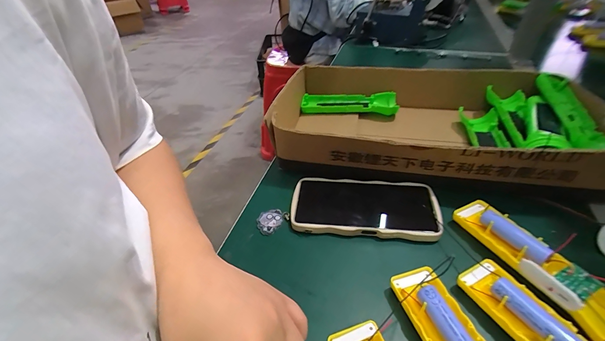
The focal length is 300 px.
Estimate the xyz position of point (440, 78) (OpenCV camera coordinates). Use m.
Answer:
(0.222, -0.148, 0.478)

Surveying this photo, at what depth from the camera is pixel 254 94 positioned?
7.302 feet

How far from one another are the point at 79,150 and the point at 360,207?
30.0 cm

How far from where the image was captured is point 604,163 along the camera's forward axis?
305 millimetres

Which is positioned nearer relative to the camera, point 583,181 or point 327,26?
point 583,181

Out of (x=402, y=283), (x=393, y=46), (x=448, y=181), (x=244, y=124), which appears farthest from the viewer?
(x=244, y=124)

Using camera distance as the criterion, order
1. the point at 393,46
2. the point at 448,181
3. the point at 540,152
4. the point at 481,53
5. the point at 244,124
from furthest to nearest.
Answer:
the point at 244,124, the point at 393,46, the point at 481,53, the point at 448,181, the point at 540,152

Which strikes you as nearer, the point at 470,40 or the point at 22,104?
the point at 22,104

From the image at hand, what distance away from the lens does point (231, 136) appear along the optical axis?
1837 mm

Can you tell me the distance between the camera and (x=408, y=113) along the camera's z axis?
521mm

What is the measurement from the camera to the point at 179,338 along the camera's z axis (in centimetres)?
18.0

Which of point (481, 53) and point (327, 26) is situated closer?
point (481, 53)

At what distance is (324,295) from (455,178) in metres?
0.21

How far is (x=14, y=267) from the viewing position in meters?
0.12

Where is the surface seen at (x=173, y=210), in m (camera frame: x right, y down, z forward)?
(-0.111, 0.034, 0.255)

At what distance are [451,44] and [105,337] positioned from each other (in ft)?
2.73

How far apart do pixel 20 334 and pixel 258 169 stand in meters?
1.47

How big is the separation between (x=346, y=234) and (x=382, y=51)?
1.978ft

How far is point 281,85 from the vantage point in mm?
1355

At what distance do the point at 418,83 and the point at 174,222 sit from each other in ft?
1.44

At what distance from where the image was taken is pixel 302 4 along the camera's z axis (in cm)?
115.1

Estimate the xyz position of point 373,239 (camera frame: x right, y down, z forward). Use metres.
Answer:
(0.079, 0.077, 0.330)

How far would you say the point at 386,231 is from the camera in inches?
12.60
